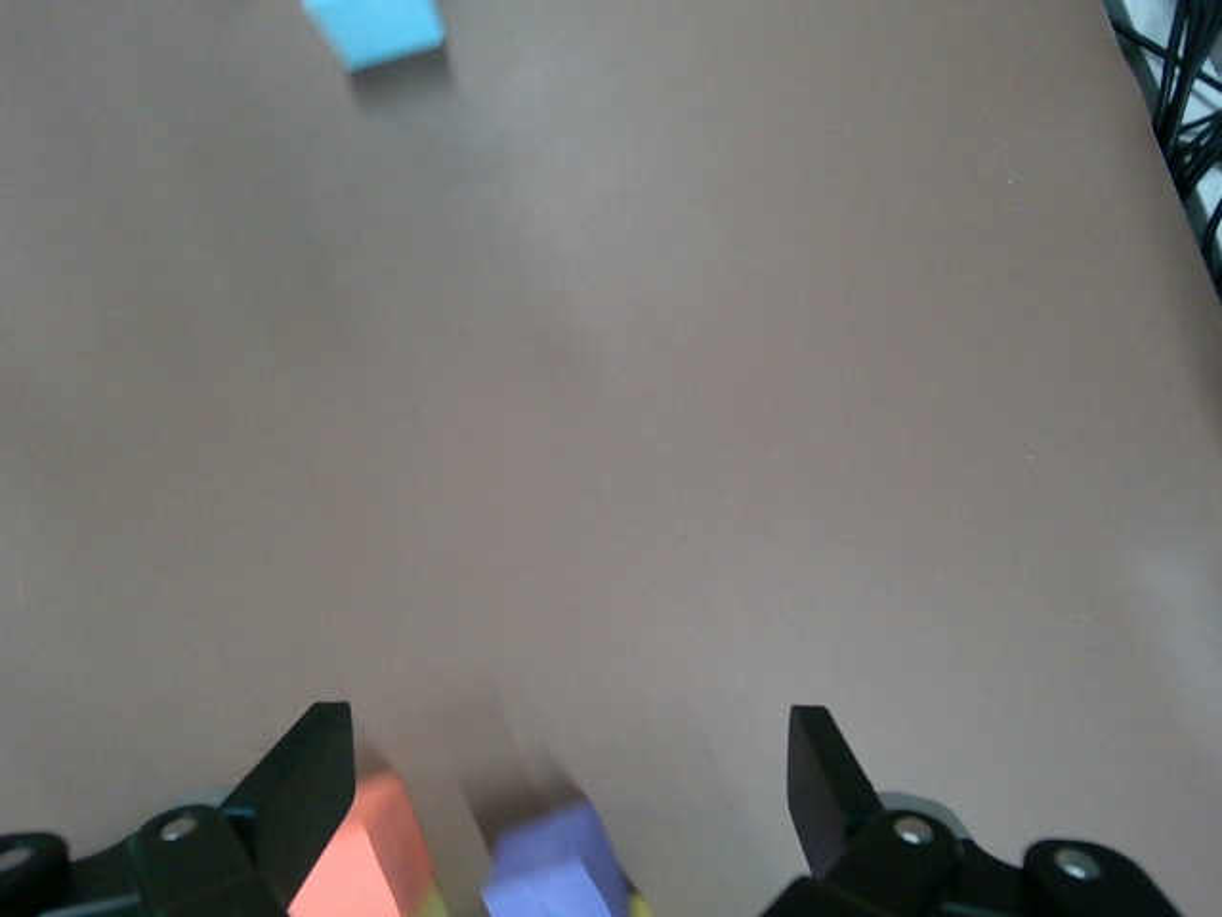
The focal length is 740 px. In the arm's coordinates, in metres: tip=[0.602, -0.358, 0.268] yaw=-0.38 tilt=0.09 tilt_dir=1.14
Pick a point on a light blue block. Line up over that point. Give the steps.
Light blue block: pixel (371, 33)
Where the gripper would land: (599, 572)
Gap right in the image: about -0.123 m
Gap up in the image: about 0.307 m
Image right, in the arm's axes = (cos(yaw), sin(yaw)) = (cos(-0.38), sin(-0.38)) = (0.929, -0.371)
Image up, in the arm's axes = (-sin(yaw), cos(yaw)) = (0.371, 0.929)
Move = gap right * image right + gap up * image up = -0.123 * (0.929, -0.371) + 0.307 * (0.371, 0.929) = (0.000, 0.331) m
New position = tip + move = (0.602, -0.358) + (0.000, 0.331) = (0.602, -0.027) m
Distance to move = sqrt(0.000^2 + 0.331^2) = 0.331 m
Lined up before the move (within 0.02 m)? 0.331 >= 0.02, so no
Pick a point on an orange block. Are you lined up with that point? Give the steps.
Orange block: pixel (375, 868)
Where the gripper would land: (599, 572)
Gap right in the image: about -0.119 m
Gap up in the image: about -0.145 m
Image right, in the arm's axes = (cos(yaw), sin(yaw)) = (cos(-0.38), sin(-0.38)) = (0.929, -0.371)
Image up, in the arm's axes = (-sin(yaw), cos(yaw)) = (0.371, 0.929)
Move = gap right * image right + gap up * image up = -0.119 * (0.929, -0.371) + (-0.145) * (0.371, 0.929) = (-0.164, -0.091) m
New position = tip + move = (0.602, -0.358) + (-0.164, -0.091) = (0.438, -0.449) m
Distance to move = sqrt((-0.164)^2 + (-0.091)^2) = 0.188 m
Lined up (within 0.02 m)? 0.188 >= 0.02, so no
